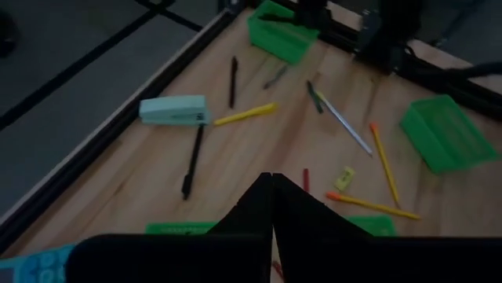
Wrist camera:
- With x increasing toward the image's left edge, which of the blue calculator or the yellow eraser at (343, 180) has the larger x?
- the blue calculator
- After a left-right flip of the image, is the yellow eraser to the right or left of the blue calculator?
- left
- If the items were listed from top to bottom as they appear in the image, would the teal stapler come after the blue calculator?
- no
- Would packing the teal stapler away shrink the tally of items left of the gripper in the camera's view?
- yes
